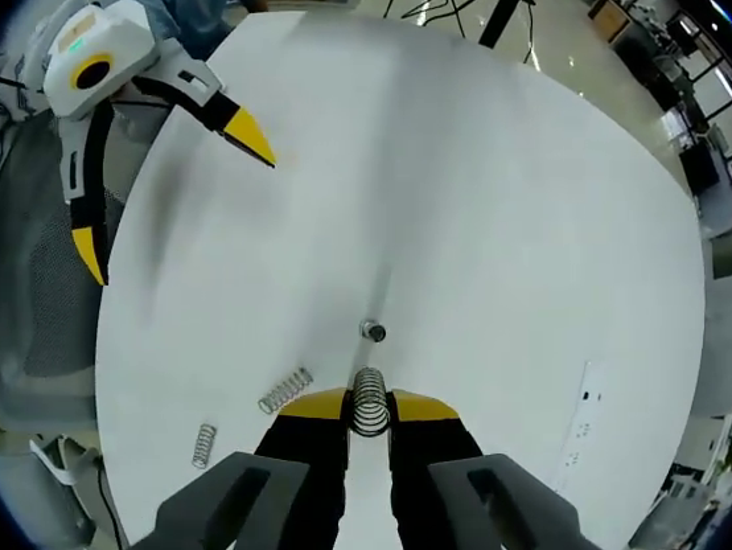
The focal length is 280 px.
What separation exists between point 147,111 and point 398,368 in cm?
41.0

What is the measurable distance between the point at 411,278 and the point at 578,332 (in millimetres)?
212

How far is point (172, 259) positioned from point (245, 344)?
4.37 inches

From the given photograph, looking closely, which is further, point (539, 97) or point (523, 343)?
point (539, 97)

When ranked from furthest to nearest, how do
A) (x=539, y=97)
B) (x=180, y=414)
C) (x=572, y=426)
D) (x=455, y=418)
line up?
1. (x=539, y=97)
2. (x=572, y=426)
3. (x=180, y=414)
4. (x=455, y=418)

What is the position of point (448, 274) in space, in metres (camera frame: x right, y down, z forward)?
(0.074, 0.000, 0.243)

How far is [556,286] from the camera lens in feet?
0.830

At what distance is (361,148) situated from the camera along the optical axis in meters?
0.255

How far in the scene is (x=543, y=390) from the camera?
0.772 feet

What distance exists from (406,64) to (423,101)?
0.072m

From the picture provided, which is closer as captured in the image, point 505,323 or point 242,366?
point 242,366

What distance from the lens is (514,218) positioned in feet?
0.849

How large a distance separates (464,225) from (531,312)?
11.3 centimetres

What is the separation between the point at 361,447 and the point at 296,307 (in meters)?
0.137

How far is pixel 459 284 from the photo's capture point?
0.243 m

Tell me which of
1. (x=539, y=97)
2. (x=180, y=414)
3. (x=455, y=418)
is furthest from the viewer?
(x=539, y=97)

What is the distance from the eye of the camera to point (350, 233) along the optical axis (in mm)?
241

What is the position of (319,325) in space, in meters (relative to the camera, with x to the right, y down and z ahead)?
(-0.039, 0.042, 0.227)

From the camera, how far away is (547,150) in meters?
0.280

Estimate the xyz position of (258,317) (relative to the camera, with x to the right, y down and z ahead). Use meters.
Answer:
(-0.091, 0.037, 0.224)

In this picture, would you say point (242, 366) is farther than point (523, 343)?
No

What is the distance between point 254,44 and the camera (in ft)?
0.889

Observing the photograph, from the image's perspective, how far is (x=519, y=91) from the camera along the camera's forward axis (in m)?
0.294
